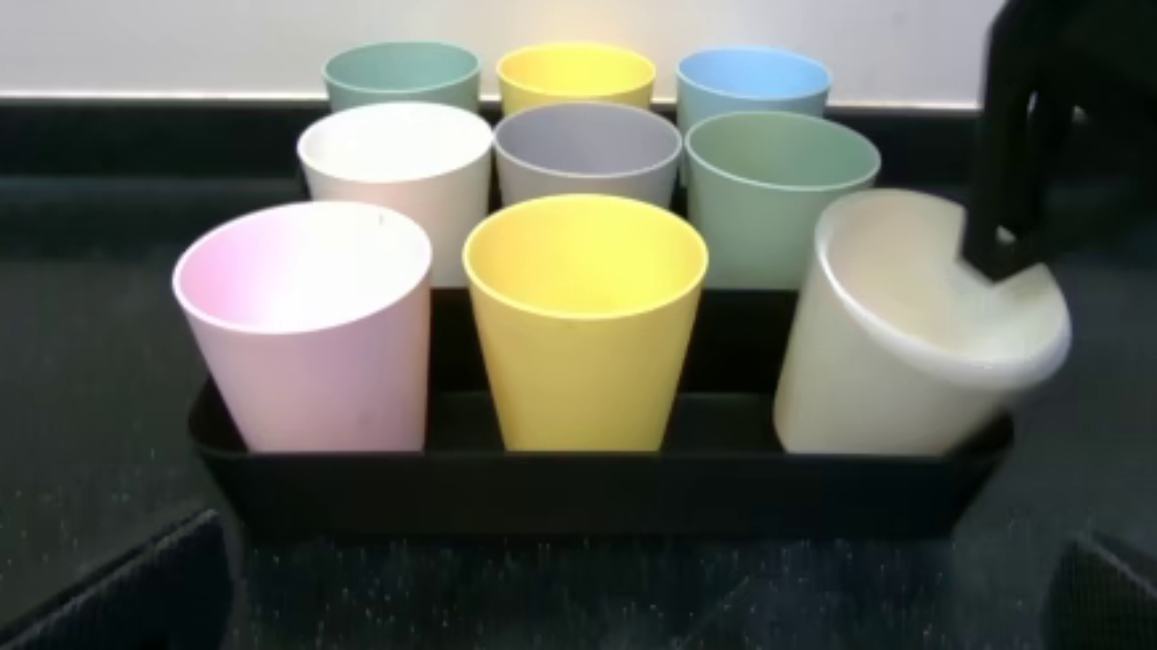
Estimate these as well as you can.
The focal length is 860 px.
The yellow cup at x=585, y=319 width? about 6.8 cm
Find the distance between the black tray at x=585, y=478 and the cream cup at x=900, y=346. about 10.6 cm
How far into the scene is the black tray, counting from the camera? about 27.7 cm
